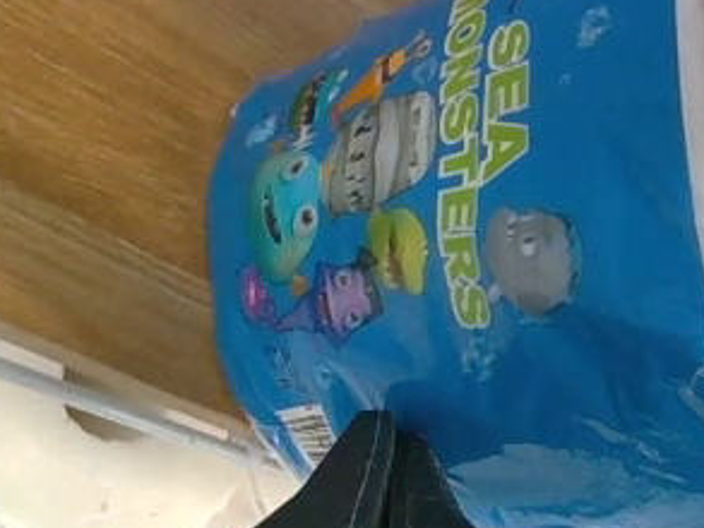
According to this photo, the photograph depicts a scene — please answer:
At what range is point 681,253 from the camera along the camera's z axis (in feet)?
0.335

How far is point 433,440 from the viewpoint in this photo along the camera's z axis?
0.137 metres

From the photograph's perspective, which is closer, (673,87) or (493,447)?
(673,87)

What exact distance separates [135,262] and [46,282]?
0.053ft

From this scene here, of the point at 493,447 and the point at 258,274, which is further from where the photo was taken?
the point at 258,274

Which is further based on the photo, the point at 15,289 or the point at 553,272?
the point at 15,289

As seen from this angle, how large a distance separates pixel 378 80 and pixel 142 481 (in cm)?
18.8

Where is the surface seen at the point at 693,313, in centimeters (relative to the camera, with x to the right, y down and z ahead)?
(3.8, 0.5, 10.2)

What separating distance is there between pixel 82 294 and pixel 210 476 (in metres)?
0.162

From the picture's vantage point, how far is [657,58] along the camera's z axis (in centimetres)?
10.5

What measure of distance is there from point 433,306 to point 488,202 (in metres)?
0.018

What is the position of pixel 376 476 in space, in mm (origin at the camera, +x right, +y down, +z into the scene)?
(3, 27, 119)

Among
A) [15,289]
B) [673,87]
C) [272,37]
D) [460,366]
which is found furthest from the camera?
[272,37]

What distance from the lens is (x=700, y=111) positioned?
0.334 feet

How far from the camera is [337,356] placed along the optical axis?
15.0 centimetres

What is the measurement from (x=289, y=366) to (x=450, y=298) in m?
0.042

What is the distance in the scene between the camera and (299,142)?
160 millimetres

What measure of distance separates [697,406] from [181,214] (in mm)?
102

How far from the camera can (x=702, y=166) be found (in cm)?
10.1

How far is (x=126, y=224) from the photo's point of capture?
16.7cm

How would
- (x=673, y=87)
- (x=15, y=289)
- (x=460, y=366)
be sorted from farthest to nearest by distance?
(x=15, y=289), (x=460, y=366), (x=673, y=87)

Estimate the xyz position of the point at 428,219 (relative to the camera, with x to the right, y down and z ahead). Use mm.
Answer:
(11, -6, 130)

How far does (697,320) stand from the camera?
0.333 feet
